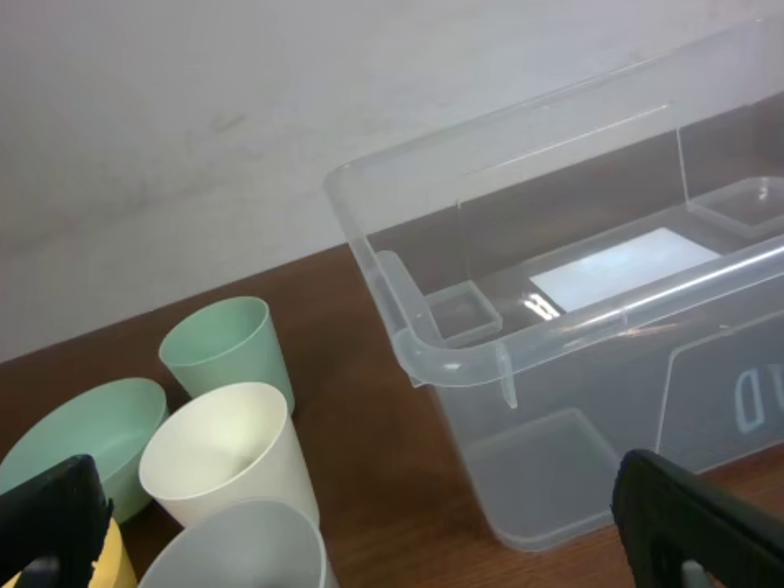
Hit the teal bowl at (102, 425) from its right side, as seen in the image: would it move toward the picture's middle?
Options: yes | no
no
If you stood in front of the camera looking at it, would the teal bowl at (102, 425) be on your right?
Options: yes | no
yes
